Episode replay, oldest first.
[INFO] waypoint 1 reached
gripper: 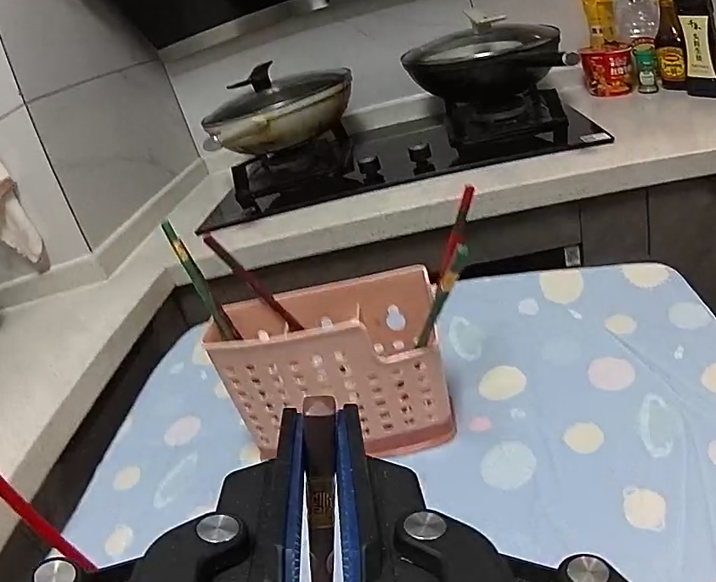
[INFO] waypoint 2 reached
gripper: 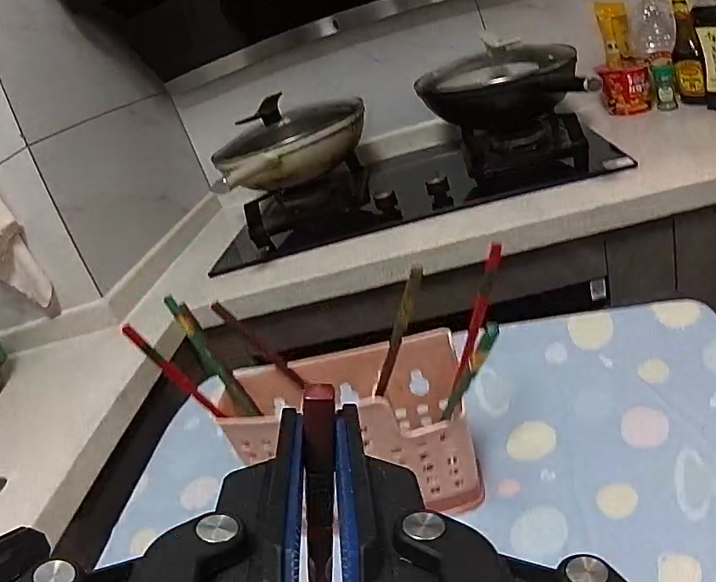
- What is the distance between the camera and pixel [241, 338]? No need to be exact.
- 86 cm.
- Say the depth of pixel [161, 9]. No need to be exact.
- 97 cm.
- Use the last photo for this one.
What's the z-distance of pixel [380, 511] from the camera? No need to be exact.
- 9 cm.
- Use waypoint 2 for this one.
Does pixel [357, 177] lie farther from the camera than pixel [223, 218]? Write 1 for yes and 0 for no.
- 0
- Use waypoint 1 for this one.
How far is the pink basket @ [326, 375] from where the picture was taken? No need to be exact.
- 41 cm.
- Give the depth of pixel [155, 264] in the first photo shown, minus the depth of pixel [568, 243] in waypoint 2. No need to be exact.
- 15 cm.
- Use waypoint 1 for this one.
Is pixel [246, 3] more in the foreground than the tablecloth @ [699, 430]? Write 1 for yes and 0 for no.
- 0
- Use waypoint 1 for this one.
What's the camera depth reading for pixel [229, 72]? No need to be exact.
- 124 cm.
